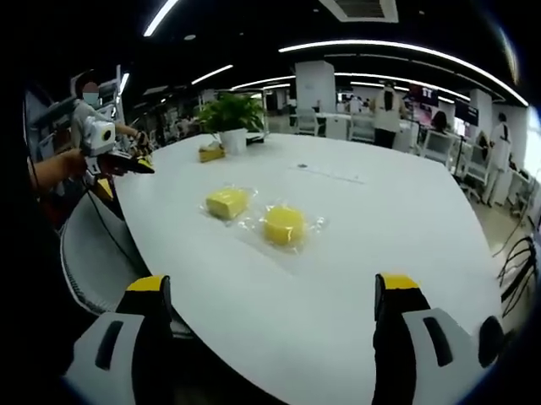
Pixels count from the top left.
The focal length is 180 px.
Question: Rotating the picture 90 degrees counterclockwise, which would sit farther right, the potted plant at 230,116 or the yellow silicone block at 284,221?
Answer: the yellow silicone block

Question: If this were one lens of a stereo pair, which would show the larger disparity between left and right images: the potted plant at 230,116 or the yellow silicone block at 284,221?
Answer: the yellow silicone block

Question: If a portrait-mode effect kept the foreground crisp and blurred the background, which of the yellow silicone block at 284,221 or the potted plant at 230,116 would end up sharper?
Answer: the yellow silicone block

